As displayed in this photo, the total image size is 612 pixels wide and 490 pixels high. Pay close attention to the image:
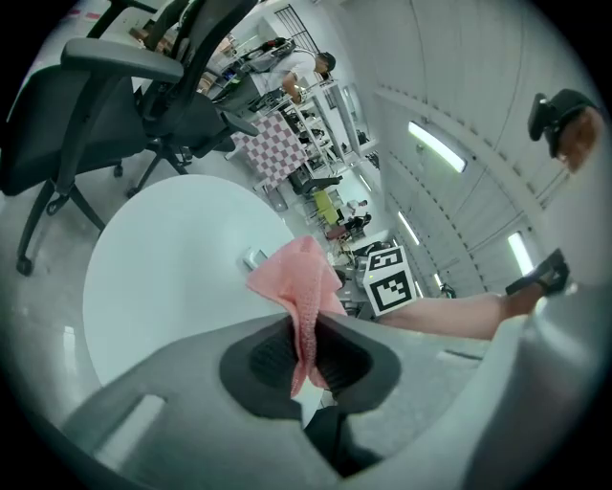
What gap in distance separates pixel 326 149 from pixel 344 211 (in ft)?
6.21

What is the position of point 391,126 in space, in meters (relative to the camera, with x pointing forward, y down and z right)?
(2.449, -2.714, 1.976)

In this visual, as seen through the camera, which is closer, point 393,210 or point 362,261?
point 362,261

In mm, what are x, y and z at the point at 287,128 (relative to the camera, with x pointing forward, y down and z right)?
(1170, -1132, -168)

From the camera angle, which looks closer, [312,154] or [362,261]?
[362,261]

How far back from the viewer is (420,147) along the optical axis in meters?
1.73

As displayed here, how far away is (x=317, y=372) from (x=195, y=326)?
13.3 centimetres

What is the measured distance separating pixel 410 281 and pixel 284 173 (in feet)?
5.34

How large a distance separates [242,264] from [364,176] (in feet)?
16.43

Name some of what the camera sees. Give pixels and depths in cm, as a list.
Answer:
- cloth (301,288): 9.6 cm

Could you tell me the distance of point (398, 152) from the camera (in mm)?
2828

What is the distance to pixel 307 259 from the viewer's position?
0.10m

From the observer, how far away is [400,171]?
3198 millimetres

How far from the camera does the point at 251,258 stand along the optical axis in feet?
0.81

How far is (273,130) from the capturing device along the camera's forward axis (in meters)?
1.17

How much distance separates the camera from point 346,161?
3377 mm

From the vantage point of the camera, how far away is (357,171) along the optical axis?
428.7 centimetres

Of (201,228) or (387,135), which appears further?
(387,135)
